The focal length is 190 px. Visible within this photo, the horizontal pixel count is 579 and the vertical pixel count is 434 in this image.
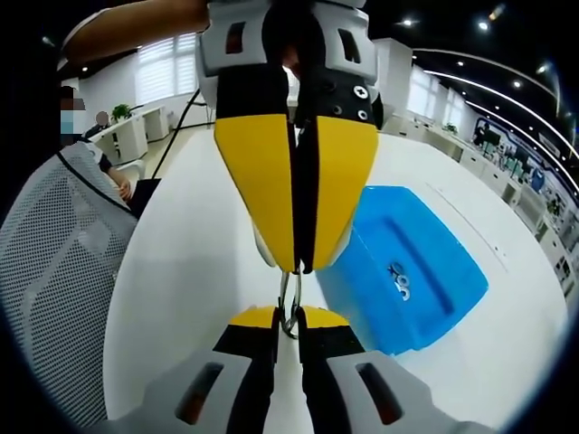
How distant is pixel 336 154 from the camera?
5.2cm

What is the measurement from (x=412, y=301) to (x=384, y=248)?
0.073 meters

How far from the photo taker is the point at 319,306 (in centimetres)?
14.8

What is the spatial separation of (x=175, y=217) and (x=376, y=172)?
0.385 metres

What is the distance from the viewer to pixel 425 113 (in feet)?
11.707

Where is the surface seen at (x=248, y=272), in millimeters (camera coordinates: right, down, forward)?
(-40, 48, 169)

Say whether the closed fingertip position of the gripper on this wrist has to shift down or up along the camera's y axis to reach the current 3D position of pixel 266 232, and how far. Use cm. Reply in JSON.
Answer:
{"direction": "up", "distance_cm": 5.8}

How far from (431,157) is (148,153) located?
12.235 feet

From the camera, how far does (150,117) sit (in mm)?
2608

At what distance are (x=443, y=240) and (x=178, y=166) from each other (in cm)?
45.7

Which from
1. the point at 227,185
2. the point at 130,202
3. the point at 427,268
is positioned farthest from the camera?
the point at 130,202

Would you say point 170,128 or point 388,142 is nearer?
point 388,142

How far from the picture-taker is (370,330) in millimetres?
129

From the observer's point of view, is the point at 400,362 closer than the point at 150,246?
Yes

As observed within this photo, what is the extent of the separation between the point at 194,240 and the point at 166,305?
0.270 feet

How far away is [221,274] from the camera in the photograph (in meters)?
0.164

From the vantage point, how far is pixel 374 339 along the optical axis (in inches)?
4.82

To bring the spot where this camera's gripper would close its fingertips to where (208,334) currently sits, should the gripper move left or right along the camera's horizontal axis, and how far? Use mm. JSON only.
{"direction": "left", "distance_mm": 68}

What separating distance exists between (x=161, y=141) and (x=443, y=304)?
435.9 cm

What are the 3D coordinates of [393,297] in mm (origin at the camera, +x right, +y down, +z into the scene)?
(65, 50, 104)

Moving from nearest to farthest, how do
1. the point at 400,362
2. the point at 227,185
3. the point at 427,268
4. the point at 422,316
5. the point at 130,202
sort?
the point at 400,362 < the point at 422,316 < the point at 427,268 < the point at 227,185 < the point at 130,202

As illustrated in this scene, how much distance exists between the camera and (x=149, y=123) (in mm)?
2685

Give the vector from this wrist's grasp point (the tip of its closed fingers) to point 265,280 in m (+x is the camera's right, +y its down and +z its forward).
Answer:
(-0.027, -0.008, 0.039)

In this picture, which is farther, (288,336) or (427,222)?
(427,222)

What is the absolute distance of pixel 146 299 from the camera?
0.128 meters

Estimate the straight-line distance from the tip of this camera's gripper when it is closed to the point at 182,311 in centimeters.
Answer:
9.8

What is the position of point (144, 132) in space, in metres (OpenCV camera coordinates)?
(-2.589, -1.547, 2.349)
